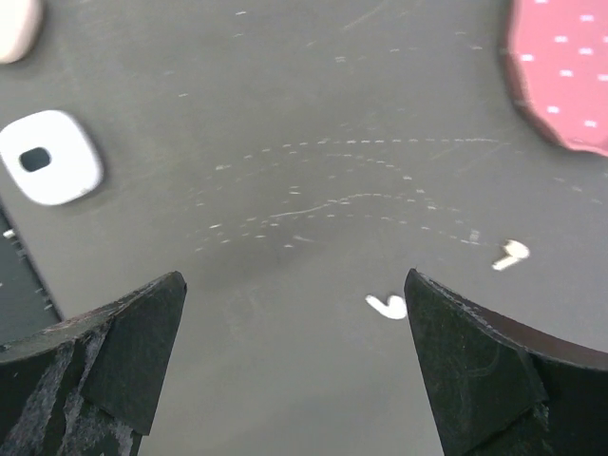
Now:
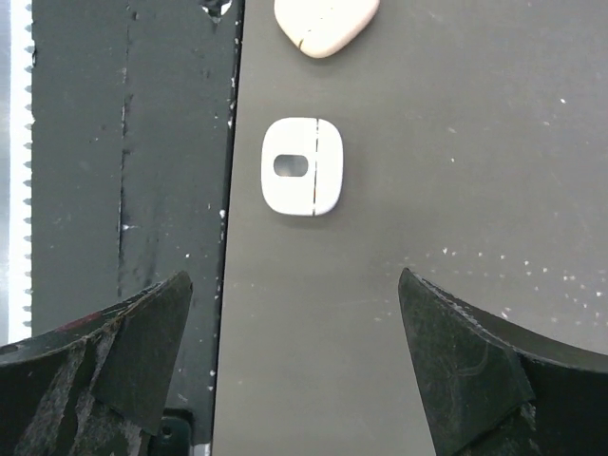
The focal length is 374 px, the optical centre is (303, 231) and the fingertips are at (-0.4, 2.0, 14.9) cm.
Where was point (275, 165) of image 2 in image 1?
[21, 166]
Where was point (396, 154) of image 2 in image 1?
[136, 112]
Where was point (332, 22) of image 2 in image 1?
out of view
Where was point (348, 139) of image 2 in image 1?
[87, 118]
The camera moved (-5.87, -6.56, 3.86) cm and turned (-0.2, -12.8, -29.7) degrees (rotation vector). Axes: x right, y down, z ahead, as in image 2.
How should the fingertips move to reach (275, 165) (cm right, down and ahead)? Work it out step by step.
In image 1: (21, 166)
Lens distortion: small
With the camera's turn undone = (21, 166) rotated by (0.2, 12.8, 29.7) degrees = (190, 75)
Shift in y = 75 - 165 = -90 px
Pixels from centre = 75 - 231 = -156 px
Depth = (focal length × move down - pixels from centre × move ahead) / shift = (374 × (-6.56) - (-156) × 3.86) / (-90) = (-2453.44 - (-602.16)) / (-90) = -1851.28 / (-90) = 20.6 cm
Right of the camera = (x - centre x) × depth / focal length = (275 - 303) × 20.6 / 374 = -1.5 cm
Down from the camera = (y - centre y) × depth / focal length = (165 - 231) × 20.6 / 374 = -3.6 cm
Offset = (right, down, depth) - fingertips = (-1.5, -3.6, 20.6) - (-0.4, 2.0, 14.9) = (-1.1, -5.6, 5.7) cm
Would the fingertips close on that exact spot? no
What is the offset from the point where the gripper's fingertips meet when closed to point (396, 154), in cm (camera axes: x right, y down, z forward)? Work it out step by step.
In image 1: (136, 112)
Lens distortion: small
With the camera's turn undone = (136, 112) rotated by (0.2, 12.8, 29.7) degrees = (300, 73)
Shift in x = 300 - 396 = -96 px
Pixels from centre = 300 - 303 = -3 px
Depth = (focal length × move right - pixels from centre × move ahead) / shift = (374 × (-5.87) - (-3) × 3.86) / (-96) = (-2195.38 - (-11.58)) / (-96) = -2183.8 / (-96) = 22.7 cm
Right of the camera = (x - centre x) × depth / focal length = (396 - 303) × 22.7 / 374 = 5.6 cm
Down from the camera = (y - centre y) × depth / focal length = (154 - 231) × 22.7 / 374 = -4.7 cm
Offset = (right, down, depth) - fingertips = (5.6, -4.7, 22.7) - (-0.4, 2.0, 14.9) = (6.0, -6.7, 7.8) cm
Would the fingertips close on that exact spot? no
